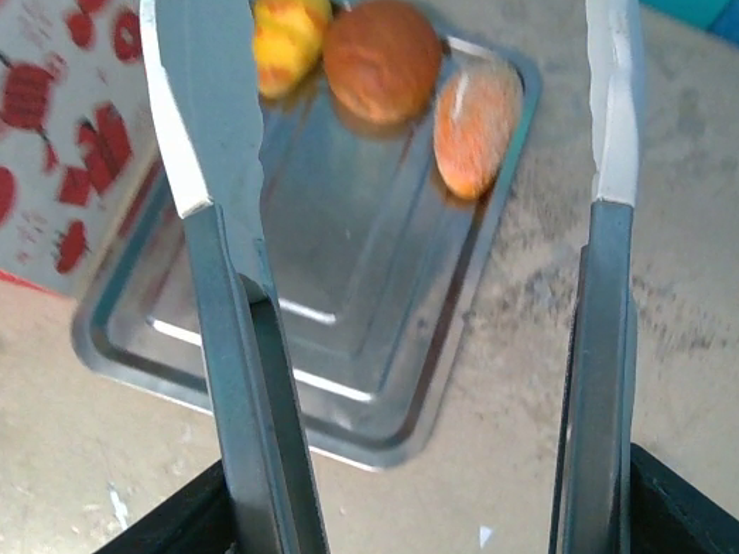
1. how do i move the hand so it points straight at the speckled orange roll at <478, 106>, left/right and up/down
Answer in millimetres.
31 right; 1 up
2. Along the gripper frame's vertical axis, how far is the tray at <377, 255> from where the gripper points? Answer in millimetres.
102 down
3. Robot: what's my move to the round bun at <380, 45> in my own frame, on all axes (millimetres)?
41 left; 40 up; 371 forward
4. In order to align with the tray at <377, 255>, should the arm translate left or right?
left
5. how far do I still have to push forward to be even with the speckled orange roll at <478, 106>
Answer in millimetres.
345
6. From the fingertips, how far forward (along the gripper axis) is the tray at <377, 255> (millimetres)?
311
